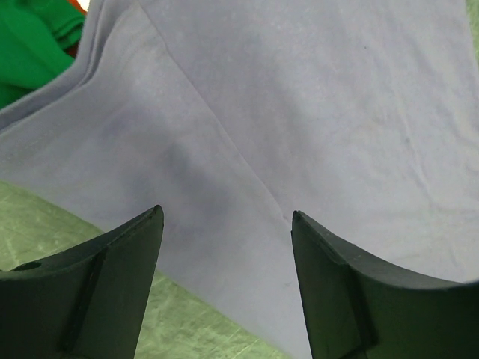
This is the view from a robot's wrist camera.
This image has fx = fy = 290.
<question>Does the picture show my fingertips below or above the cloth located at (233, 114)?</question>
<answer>In the picture, the fingertips are below the cloth located at (233, 114).</answer>
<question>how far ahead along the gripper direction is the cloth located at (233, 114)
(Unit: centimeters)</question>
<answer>Around 9 cm forward.</answer>
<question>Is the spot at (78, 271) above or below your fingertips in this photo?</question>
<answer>In the photo, the spot at (78, 271) is below the fingertips.</answer>
